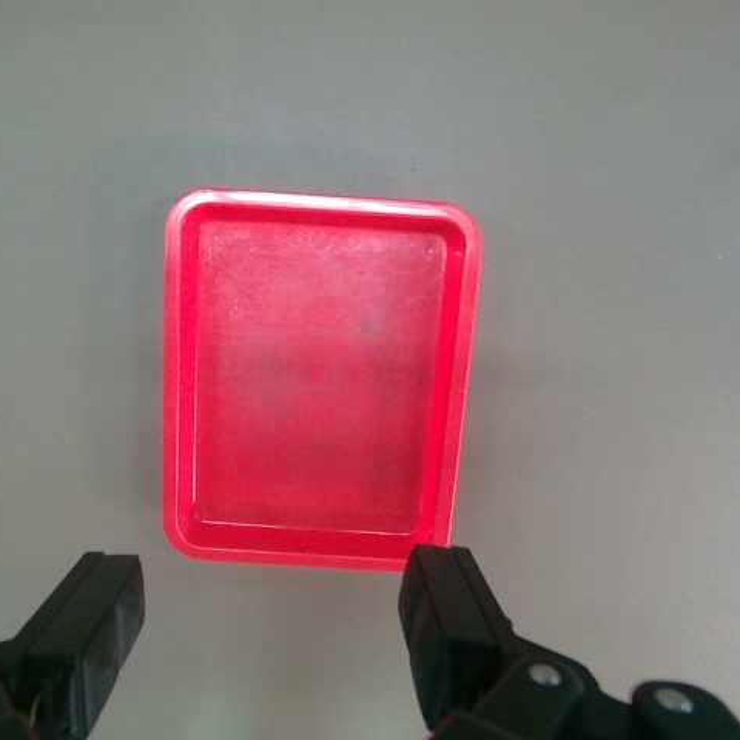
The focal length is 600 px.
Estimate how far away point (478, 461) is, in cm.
56.0
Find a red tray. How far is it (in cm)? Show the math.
Position in the image: (319, 315)
Edges: (305, 565), (326, 195)
Apparent size = √((326 - 305)² + (565 - 195)²) = 371 px
True size ≈ 33.3 cm
Distance from the camera = focal length · true size / apparent size = 600 · 33.3 / 371 = 53.9 cm
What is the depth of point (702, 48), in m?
0.49
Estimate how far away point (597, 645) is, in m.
0.60
